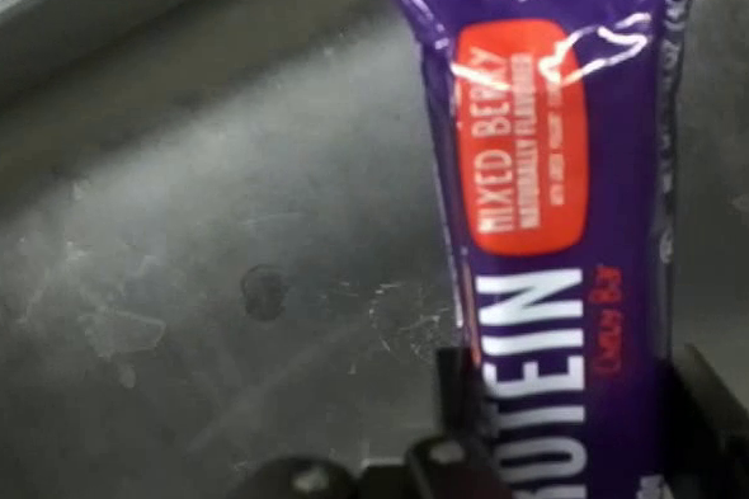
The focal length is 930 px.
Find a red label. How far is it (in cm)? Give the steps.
Position in the image: (517, 73)
Edges: (516, 21), (527, 254)
Span in pixels = √((527 - 516)² + (254 - 21)²) = 233 px
Actual span ≈ 3.4 cm
Distance from the camera = focal length · actual span / span in pixels = 930 · 3.4 / 233 = 13.6 cm
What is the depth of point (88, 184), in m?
0.377
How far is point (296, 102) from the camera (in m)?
0.358
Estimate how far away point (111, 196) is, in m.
0.378
